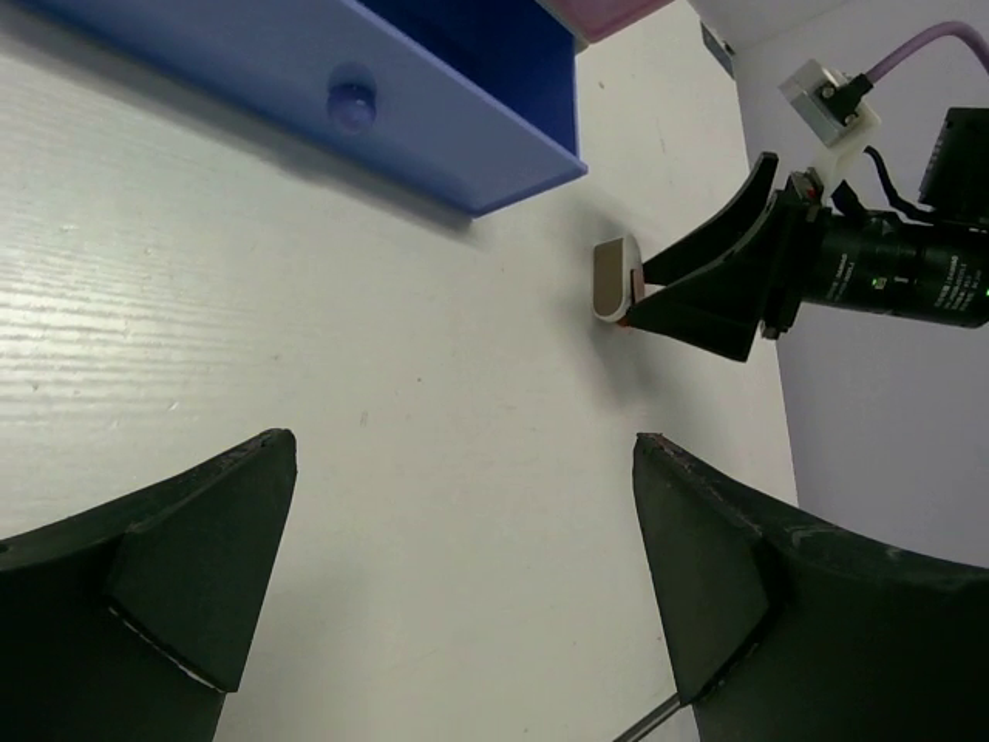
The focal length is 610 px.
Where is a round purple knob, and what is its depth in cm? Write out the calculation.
Location: (351, 107)
Endpoints: (352, 84), (352, 133)
Size in the image = 133 − 84 = 49 px
Real size ≈ 1.8 cm
Depth = focal length × real size ÷ size in the image = 610 × 1.8 ÷ 49 = 22.4 cm
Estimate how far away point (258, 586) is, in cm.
12.7
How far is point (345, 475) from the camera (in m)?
0.26
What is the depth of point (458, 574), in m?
0.30
